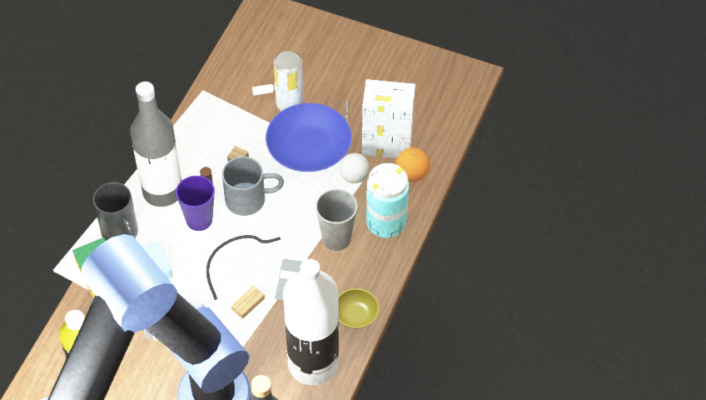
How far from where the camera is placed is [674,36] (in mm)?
3782

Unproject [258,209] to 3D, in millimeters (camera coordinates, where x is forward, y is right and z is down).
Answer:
(2720, -174, 18)

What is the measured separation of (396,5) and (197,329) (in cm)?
178.8

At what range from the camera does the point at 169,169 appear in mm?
2646

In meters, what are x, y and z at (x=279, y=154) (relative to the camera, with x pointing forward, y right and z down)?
(2.781, -0.138, -0.085)

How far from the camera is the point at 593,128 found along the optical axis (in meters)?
3.61

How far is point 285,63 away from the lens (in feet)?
9.03

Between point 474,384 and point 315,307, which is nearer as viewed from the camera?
point 315,307

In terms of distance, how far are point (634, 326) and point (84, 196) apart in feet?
4.30

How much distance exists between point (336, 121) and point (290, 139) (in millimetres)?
94

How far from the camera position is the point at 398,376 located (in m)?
3.23

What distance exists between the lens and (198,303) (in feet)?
8.46

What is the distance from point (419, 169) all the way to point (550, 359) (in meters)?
0.74

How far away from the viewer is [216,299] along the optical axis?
8.589 ft

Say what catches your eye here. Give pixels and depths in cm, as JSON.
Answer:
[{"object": "cup", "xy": [196, 201], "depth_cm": 270.4}]

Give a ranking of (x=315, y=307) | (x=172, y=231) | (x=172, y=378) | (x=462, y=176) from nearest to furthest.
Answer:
(x=315, y=307) → (x=172, y=378) → (x=172, y=231) → (x=462, y=176)

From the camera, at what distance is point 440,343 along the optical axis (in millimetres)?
3276

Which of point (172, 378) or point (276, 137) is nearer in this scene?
point (172, 378)
